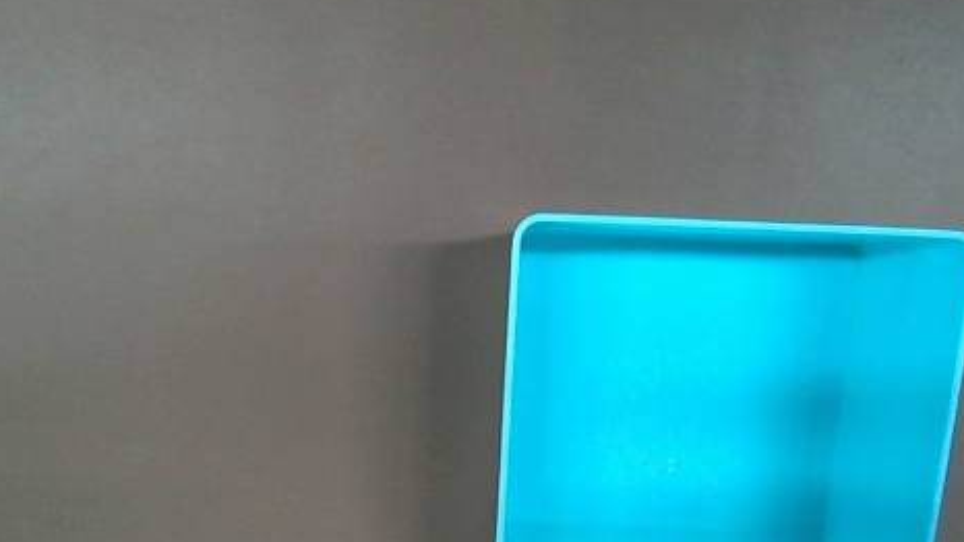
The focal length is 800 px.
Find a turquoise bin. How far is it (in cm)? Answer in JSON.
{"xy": [731, 398], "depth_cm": 52.3}
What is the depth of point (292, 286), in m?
0.52
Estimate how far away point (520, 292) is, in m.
0.51
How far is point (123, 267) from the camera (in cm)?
51.7
